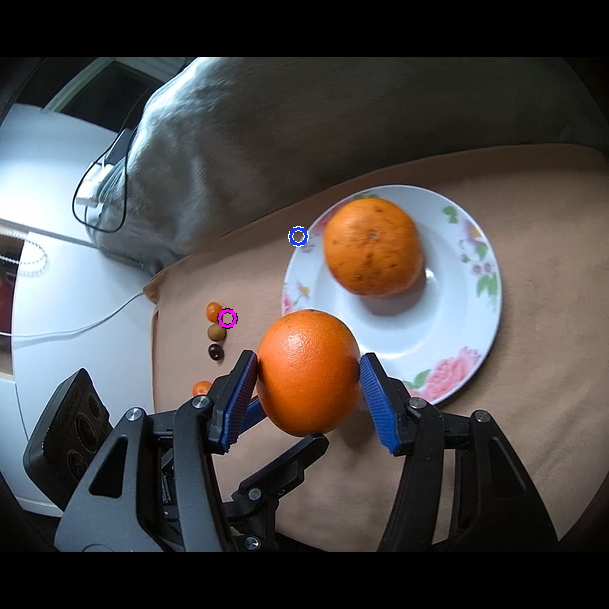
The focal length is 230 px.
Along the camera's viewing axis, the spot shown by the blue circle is 252 mm out.
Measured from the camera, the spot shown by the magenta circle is 310 mm away.
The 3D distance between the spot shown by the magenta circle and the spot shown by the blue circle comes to 149 mm.
